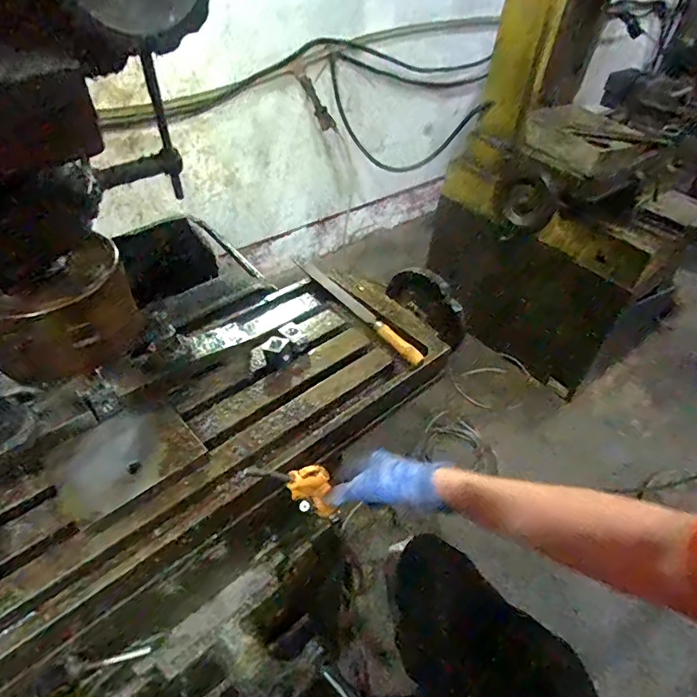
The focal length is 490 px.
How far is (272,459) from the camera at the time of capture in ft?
1.758

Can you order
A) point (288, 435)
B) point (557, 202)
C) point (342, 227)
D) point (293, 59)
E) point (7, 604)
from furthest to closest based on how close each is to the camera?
point (342, 227) > point (293, 59) > point (557, 202) > point (288, 435) > point (7, 604)

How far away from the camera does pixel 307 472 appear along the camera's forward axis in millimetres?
521

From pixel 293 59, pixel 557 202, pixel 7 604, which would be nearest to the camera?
pixel 7 604

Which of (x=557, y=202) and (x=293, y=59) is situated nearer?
(x=557, y=202)

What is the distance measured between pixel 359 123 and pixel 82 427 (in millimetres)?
1872

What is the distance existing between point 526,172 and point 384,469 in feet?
3.337

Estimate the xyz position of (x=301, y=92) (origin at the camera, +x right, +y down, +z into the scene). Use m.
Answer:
(-0.164, -0.894, 1.729)

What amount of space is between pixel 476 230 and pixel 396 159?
0.678 metres

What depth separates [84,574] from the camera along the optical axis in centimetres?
42.9

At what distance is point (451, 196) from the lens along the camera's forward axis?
1.790m

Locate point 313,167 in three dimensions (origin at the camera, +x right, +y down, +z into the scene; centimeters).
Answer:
(-14.5, -74.9, 204.2)

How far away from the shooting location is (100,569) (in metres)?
0.437

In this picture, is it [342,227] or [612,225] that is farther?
[342,227]

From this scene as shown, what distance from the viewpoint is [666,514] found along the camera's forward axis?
387 millimetres

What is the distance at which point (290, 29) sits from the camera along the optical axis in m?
1.709

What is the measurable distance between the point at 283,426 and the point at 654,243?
1.298 m

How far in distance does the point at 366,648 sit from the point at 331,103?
1718mm

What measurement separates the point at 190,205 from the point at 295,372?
145.7 centimetres

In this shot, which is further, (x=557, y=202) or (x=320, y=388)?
(x=557, y=202)

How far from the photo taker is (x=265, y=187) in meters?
1.941

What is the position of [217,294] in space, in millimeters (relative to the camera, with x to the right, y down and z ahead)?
(-180, -74, 680)

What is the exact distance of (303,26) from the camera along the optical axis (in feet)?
5.630
